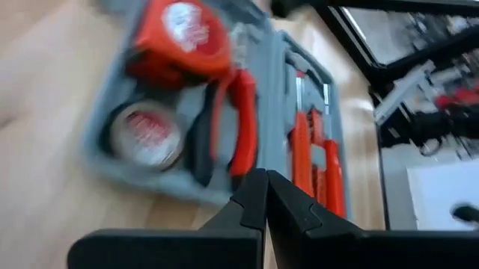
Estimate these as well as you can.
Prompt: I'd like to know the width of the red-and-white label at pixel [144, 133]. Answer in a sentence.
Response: A gripper closing on the red-and-white label at pixel [144, 133] needs an opening of about 33 mm.

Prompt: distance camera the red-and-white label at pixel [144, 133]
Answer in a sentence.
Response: The distance from the camera to the red-and-white label at pixel [144, 133] is 139 mm.

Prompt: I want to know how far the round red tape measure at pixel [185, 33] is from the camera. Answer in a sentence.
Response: The z-distance from the camera to the round red tape measure at pixel [185, 33] is 150 mm.

